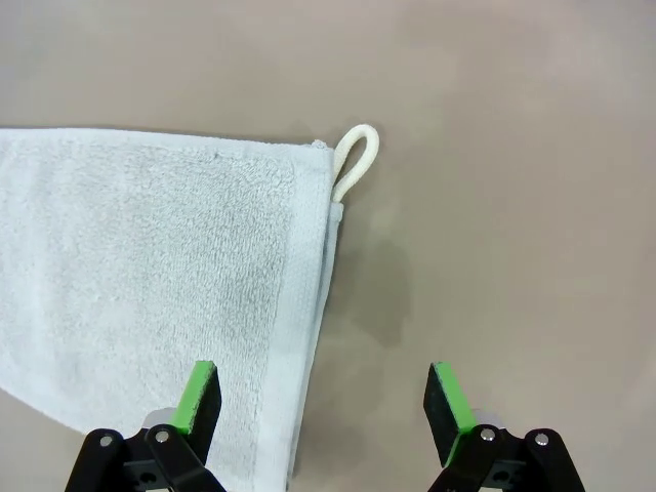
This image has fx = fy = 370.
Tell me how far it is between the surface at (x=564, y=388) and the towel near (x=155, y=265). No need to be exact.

about 0.23 m

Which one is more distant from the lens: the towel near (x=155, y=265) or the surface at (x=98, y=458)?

the towel near (x=155, y=265)

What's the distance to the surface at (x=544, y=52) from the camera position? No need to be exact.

about 0.14 m

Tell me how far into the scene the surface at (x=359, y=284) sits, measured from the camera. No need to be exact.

about 0.16 m

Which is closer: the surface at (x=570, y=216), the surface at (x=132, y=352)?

the surface at (x=570, y=216)

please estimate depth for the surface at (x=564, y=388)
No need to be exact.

about 0.17 m

